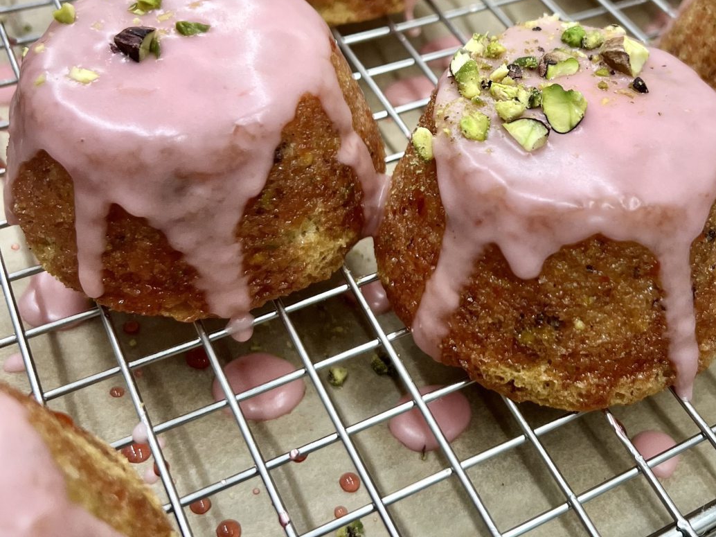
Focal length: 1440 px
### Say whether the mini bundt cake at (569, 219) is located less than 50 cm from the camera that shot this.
yes

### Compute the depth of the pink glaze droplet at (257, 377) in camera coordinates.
approx. 28.9 cm

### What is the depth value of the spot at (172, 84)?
approx. 26.9 cm

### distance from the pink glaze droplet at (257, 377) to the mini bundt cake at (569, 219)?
approx. 7.6 cm

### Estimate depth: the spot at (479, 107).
approx. 27.2 cm

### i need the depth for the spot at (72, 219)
approx. 27.6 cm

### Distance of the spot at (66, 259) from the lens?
approx. 28.2 cm

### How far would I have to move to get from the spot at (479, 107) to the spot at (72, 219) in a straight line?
approx. 8.1 cm

